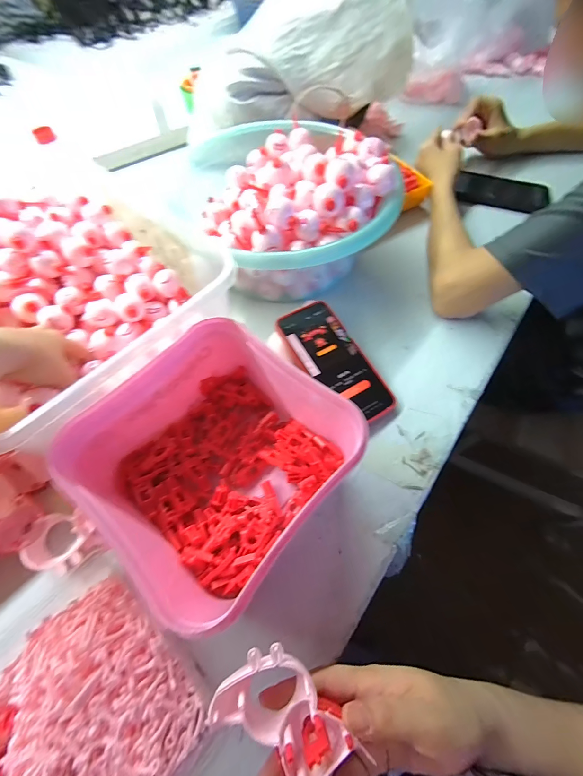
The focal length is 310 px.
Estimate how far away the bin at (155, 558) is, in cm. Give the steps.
Edges: (132, 581), (356, 406)
Real span ≈ 26.5 cm
Span in the image = √((356 − 132)² + (581 − 406)²) = 284 px
Distance from the camera = focal length × real span ÷ span in the image = 310 × 26.5 ÷ 284 = 28.9 cm
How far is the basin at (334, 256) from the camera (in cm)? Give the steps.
Edges: (194, 189), (403, 189)
Real span ≈ 30.0 cm
Span in the image = 403 − 194 = 209 px
Distance from the camera = focal length × real span ÷ span in the image = 310 × 30.0 ÷ 209 = 44.5 cm
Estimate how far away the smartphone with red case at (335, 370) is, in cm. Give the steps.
Edges: (293, 310), (375, 421)
Real span ≈ 16.4 cm
Span in the image = √((375 − 293)² + (421 − 310)²) = 138 px
Distance from the camera = focal length × real span ÷ span in the image = 310 × 16.4 ÷ 138 = 36.8 cm
